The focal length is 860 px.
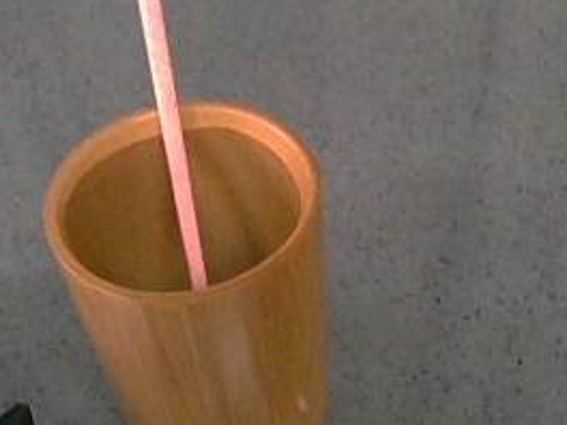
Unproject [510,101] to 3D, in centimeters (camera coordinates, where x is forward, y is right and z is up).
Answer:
(46.5, 12.4, 6.0)

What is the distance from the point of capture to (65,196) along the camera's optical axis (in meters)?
0.25

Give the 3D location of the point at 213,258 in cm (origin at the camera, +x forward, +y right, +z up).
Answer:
(30.4, -2.5, -1.7)

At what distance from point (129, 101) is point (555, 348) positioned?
26.4cm

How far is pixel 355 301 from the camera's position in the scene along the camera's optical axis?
375 mm

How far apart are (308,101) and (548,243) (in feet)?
0.51

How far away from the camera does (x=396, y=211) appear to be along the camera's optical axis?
1.351 ft

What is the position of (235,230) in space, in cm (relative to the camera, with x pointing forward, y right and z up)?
(30.1, -1.7, -0.7)

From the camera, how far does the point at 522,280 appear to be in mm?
379

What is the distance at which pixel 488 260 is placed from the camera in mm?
387

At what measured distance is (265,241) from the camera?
0.30 meters

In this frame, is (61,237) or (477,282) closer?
(61,237)

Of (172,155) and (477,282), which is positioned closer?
(172,155)

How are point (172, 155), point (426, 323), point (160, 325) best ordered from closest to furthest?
point (160, 325)
point (172, 155)
point (426, 323)

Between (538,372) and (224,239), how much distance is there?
14.3 cm

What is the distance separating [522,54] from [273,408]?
30.3 cm

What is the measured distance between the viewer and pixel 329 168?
17.20 inches

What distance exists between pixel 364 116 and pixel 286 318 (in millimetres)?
235

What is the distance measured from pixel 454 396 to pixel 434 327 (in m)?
0.03

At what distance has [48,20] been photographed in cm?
53.9

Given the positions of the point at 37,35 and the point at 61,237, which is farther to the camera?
the point at 37,35

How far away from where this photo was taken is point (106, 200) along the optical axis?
26.7 centimetres

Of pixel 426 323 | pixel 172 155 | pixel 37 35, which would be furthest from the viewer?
pixel 37 35
